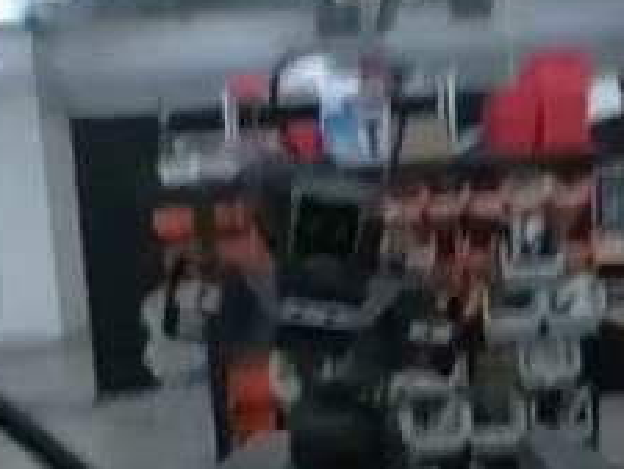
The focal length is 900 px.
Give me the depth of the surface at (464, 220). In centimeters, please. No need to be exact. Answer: Approximately 234 cm.
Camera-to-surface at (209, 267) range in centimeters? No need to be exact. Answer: Approximately 56 cm.
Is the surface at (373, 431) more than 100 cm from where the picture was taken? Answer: No.
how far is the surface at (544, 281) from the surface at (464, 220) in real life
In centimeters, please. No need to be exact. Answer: Approximately 26 cm.
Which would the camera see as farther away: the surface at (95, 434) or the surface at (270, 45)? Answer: The surface at (270, 45).
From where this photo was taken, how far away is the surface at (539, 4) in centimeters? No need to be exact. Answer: Approximately 474 cm.
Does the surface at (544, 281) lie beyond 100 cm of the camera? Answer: Yes.
